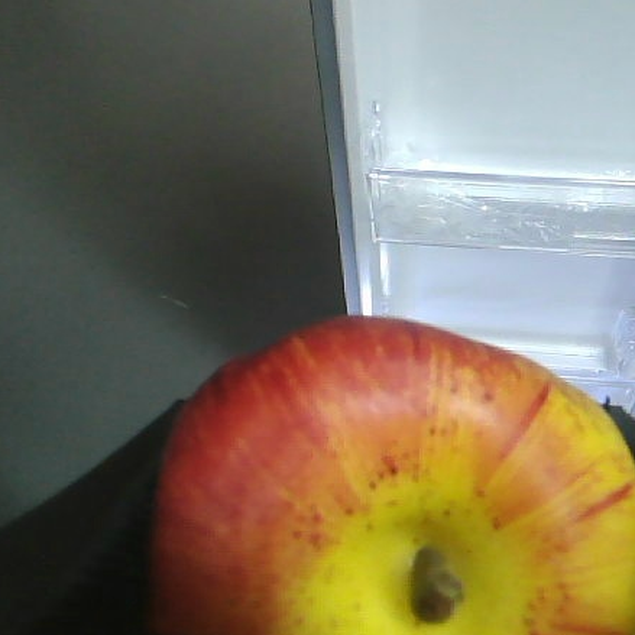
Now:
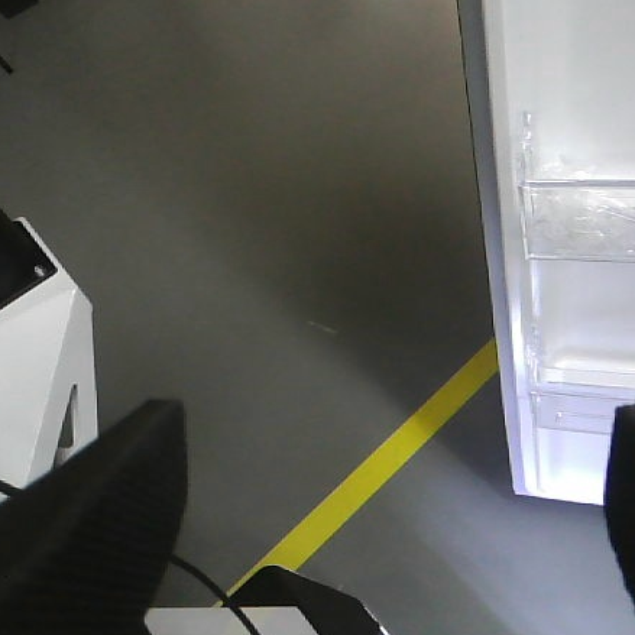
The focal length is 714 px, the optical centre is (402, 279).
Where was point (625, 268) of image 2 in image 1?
[466, 251]
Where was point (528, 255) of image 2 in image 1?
[376, 238]
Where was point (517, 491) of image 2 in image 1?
hidden
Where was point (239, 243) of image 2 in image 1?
[83, 213]
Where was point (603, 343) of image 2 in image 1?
[447, 320]
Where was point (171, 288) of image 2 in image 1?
[4, 259]
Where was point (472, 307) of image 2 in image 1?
[329, 283]
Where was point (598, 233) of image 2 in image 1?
[439, 220]
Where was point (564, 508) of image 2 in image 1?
hidden
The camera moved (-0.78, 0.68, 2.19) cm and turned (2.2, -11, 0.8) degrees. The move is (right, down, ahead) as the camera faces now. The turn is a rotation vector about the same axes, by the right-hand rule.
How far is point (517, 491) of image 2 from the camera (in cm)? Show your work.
Match in image 1: hidden, so can't triangulate
Estimated depth: about 99.4 cm
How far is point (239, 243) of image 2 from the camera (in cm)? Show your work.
Match in image 1: (83, 213)
Lens distortion: small
With the camera's turn undone = (83, 213) rotated by (-2.2, 11, -0.8) degrees = (236, 247)
Parallax in y = 247 - 243 = 4 px, too small to triangulate
Estimated depth: about 163.0 cm
